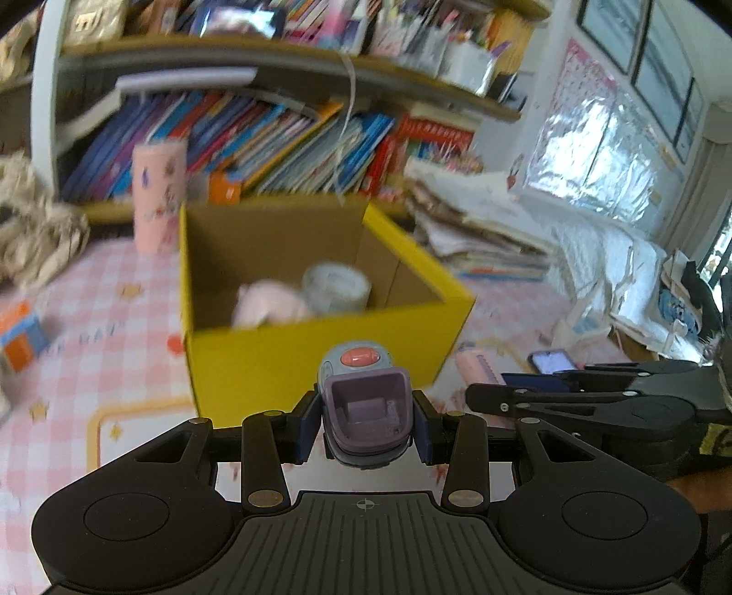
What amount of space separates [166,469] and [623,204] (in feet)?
8.06

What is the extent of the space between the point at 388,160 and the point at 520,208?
0.34 m

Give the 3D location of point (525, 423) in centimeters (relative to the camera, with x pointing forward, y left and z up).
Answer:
(9.1, -4.7, -3.2)

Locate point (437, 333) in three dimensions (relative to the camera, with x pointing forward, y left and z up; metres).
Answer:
(0.309, -0.064, -0.016)

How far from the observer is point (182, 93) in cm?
43.1

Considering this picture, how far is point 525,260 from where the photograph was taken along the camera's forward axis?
2.075 feet

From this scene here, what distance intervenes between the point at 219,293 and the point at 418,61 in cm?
51.5

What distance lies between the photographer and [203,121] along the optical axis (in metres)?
0.48

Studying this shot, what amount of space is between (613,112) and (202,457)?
1934 millimetres

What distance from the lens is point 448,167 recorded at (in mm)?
723

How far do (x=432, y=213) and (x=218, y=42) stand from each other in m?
0.47

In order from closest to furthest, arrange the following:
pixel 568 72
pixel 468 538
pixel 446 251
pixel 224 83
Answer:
pixel 468 538 → pixel 224 83 → pixel 446 251 → pixel 568 72

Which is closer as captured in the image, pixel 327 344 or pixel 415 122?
pixel 327 344

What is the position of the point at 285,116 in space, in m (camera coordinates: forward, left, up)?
(0.545, 0.152, 0.371)

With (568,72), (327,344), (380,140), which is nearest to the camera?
(327,344)

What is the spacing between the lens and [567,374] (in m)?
0.19

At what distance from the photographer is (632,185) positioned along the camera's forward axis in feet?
5.18

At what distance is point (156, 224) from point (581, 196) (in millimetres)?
1792

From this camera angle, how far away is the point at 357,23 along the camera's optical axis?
1.374 ft

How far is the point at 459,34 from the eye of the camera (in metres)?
0.47

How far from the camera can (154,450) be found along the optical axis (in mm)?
73

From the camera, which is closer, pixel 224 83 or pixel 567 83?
pixel 224 83

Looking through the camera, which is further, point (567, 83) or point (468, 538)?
point (567, 83)
